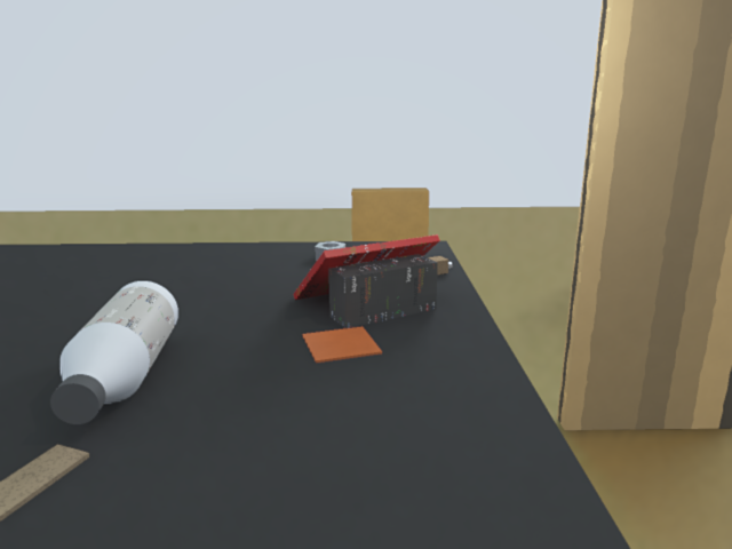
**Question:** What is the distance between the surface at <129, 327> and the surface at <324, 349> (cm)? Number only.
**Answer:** 16.5

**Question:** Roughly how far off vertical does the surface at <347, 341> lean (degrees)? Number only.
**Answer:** 90

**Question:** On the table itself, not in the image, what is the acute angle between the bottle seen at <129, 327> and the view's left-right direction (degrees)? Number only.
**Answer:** 84

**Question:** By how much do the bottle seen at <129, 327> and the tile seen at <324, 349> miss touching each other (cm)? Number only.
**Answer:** 11.8

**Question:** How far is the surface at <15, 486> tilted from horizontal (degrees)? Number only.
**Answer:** 0

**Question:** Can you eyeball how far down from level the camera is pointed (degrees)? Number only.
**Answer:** 17

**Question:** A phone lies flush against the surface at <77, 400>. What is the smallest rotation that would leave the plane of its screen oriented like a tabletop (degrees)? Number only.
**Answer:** 90

